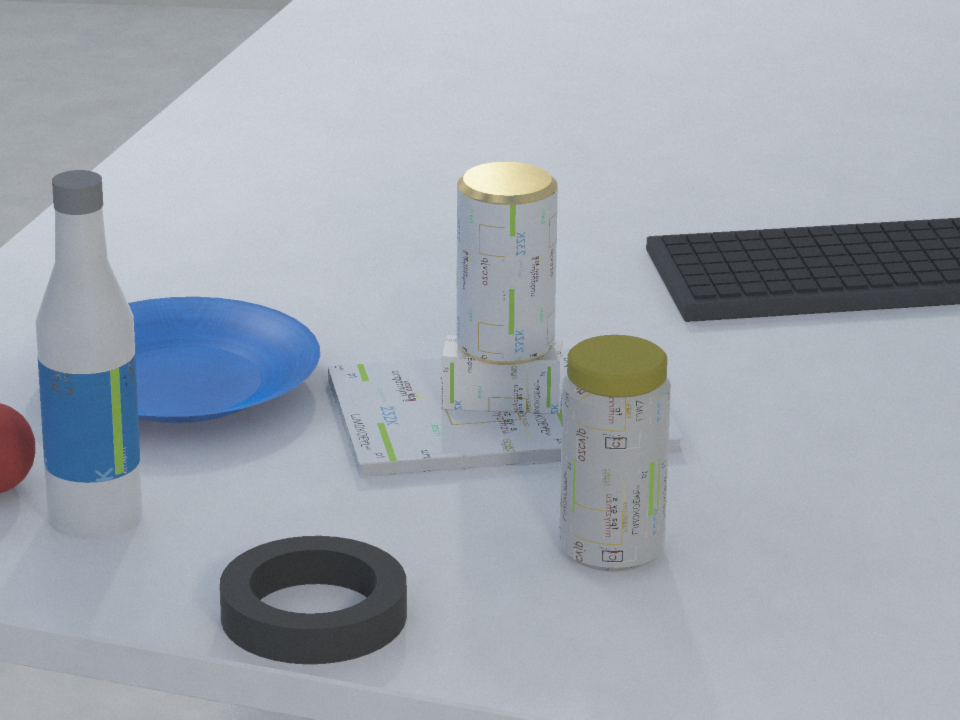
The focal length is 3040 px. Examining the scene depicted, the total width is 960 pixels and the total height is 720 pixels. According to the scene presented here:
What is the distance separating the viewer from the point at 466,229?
6.515 ft

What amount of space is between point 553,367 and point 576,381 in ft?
0.654

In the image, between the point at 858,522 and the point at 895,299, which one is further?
the point at 895,299

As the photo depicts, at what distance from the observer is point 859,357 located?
7.055 ft

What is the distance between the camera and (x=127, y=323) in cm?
186.2

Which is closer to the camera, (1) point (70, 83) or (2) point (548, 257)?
(2) point (548, 257)

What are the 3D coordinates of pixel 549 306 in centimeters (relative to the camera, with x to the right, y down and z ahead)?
(4.6, -3.5, 201.3)

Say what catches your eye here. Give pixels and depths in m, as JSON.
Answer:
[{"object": "jar", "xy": [614, 452], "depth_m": 1.830}, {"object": "bottle", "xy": [87, 374], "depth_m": 1.855}]

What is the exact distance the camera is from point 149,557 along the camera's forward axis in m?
1.884

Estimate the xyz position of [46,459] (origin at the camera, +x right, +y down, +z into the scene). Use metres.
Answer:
(-0.271, 0.062, 1.898)

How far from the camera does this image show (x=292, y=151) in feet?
8.189

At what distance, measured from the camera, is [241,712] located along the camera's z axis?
3.013m

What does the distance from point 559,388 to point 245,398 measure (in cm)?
21.8

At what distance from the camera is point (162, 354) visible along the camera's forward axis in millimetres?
2137

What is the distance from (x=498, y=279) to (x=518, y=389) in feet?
0.289

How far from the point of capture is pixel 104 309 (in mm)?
1848

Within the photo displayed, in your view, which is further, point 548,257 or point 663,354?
point 548,257

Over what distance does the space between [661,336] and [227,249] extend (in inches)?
14.01
